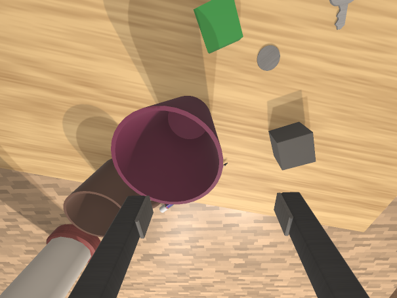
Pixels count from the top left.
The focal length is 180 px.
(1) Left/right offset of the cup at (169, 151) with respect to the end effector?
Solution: left: 4.7 cm
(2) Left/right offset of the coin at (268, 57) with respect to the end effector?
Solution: right: 6.1 cm
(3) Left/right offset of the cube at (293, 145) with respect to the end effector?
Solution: right: 9.0 cm
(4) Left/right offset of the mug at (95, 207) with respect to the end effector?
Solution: left: 16.0 cm
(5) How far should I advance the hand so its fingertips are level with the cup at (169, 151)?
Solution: 11.3 cm
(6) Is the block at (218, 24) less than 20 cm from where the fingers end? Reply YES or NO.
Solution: YES
